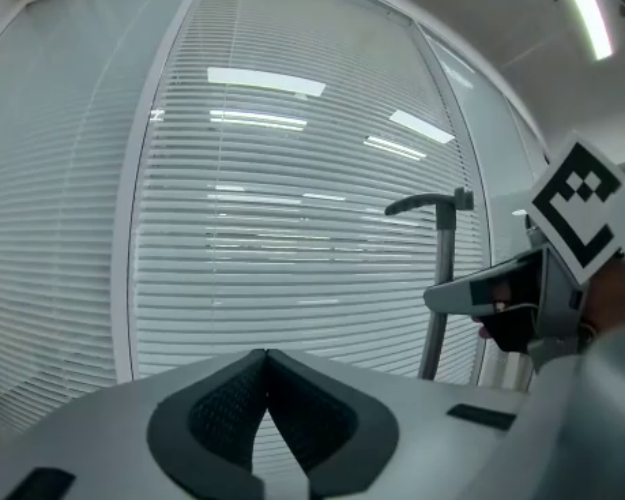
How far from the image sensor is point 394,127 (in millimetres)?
491

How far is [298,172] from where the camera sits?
381 millimetres

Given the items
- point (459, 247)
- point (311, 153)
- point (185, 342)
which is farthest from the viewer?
point (459, 247)

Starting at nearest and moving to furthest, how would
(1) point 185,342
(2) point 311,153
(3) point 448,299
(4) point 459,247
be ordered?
(3) point 448,299, (1) point 185,342, (2) point 311,153, (4) point 459,247

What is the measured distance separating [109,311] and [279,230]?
329mm

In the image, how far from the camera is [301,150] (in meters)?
0.387

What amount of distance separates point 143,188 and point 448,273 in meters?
0.446

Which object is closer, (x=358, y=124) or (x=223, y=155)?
(x=223, y=155)

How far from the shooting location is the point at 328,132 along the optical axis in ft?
1.359

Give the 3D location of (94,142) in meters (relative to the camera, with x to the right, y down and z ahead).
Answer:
(-0.391, -0.207, 0.222)

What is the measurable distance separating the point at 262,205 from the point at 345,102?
1.105 feet

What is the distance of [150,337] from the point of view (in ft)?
0.849

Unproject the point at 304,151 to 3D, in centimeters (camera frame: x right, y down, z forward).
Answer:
(-1.1, -19.6, 38.9)

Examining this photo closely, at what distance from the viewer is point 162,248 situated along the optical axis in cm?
27.8

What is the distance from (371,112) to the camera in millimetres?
467

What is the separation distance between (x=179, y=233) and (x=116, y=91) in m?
0.353

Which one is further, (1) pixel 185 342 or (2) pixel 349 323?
(2) pixel 349 323

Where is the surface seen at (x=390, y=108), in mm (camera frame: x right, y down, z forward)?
(225, -380, 496)

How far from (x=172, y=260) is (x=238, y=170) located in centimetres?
19.7

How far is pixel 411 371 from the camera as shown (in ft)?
1.488

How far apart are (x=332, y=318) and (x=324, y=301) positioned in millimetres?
36

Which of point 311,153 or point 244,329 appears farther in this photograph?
point 311,153

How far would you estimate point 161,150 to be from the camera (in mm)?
281
